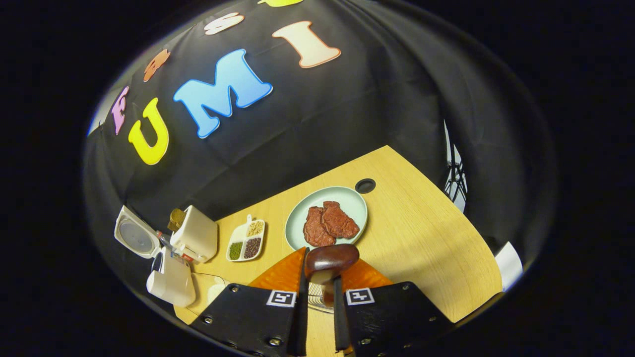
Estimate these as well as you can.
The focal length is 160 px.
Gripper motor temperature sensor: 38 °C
Q1. is the pale green plate at pixel 353,200 more distant from the lens than the pale wooden table at pixel 421,232
(yes/no)
A1. yes

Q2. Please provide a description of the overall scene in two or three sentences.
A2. A wide-angle view shows a pale wooden table set against a dark curtain decorated with large colourful letters. On the table are a round plate with reddish-brown pieces of food, a small divided white dish and some white containers. The gripper is visible at the bottom of the view.

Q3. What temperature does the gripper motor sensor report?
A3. 38 °C

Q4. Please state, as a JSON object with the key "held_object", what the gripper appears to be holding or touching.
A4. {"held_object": "object with a rounded dark brown top"}

Q5. Is it the point at 390,73 or the point at 429,82 that's farther from the camera?
A5. the point at 390,73

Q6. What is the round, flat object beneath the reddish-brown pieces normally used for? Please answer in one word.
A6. Serving

Q7. Say the depth of the point at 268,194. In centimeters, please.
A7. 66.6 cm

Q8. Of the point at 337,188 and the point at 274,127, which is a longer way from the camera?
A8. the point at 274,127

